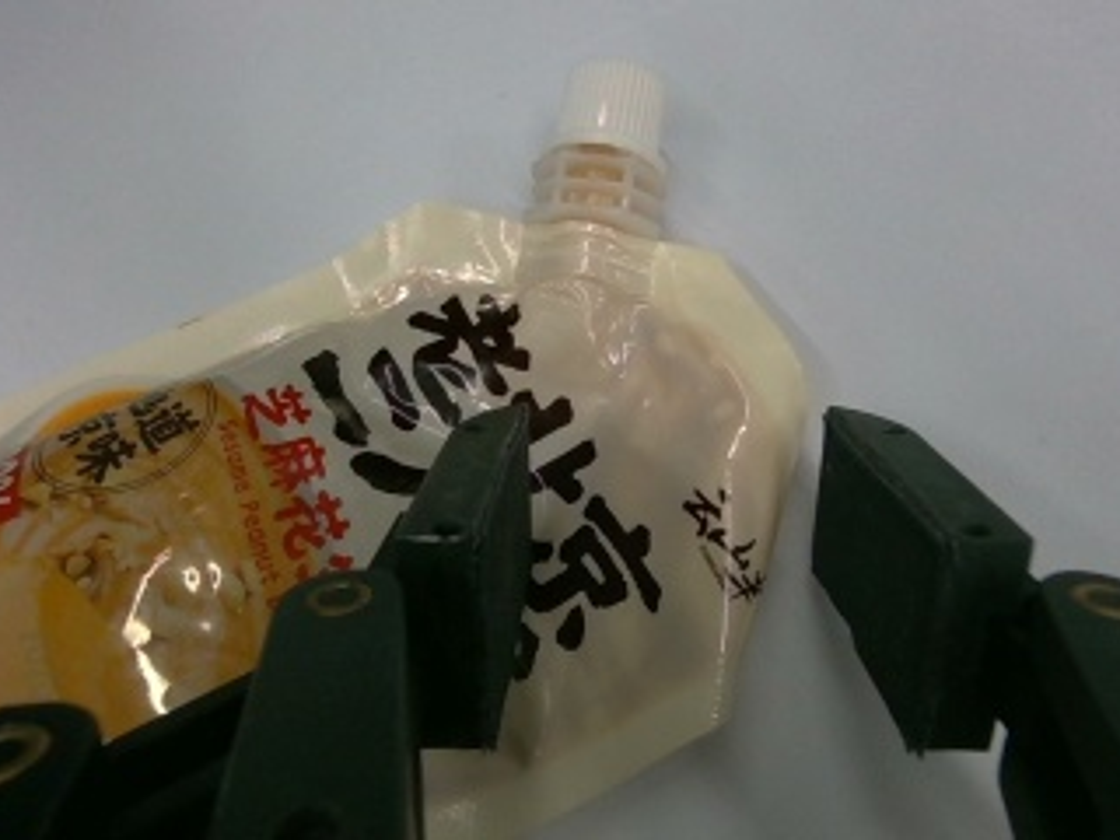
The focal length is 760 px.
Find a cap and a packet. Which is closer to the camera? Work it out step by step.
Cap: pixel (614, 89), depth ≈ 12.9 cm
Packet: pixel (194, 477), depth ≈ 10.4 cm
Compare the depths: 10.4 < 12.9
Answer: packet
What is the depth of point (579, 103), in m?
0.129
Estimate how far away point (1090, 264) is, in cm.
12.6
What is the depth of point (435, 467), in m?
0.079
